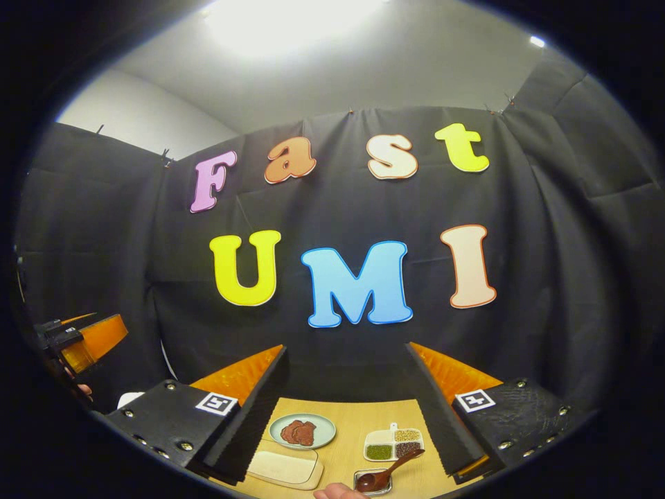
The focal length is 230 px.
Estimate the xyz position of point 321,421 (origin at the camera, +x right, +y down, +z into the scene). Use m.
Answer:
(-0.045, 0.595, 0.485)

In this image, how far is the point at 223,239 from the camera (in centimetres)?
78.4

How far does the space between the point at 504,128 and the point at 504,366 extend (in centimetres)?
114.9

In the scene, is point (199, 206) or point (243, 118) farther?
point (243, 118)

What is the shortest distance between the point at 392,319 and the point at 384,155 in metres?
0.650

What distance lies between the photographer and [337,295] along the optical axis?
0.682 meters

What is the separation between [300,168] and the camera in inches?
31.03

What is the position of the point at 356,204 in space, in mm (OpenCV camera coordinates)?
(79, -172, 725)

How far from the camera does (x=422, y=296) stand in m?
0.622

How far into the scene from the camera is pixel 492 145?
0.647m

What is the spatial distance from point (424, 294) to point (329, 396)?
521 millimetres

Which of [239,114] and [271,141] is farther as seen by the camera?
[239,114]

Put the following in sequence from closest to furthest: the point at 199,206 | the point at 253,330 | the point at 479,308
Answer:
the point at 479,308
the point at 253,330
the point at 199,206

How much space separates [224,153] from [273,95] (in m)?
1.386

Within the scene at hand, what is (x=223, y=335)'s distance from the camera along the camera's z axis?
0.720m

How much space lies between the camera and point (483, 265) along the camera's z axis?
23.15 inches

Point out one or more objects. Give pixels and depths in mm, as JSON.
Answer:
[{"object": "tabletop", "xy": [349, 416], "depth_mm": 510}]

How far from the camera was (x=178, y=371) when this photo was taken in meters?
0.682
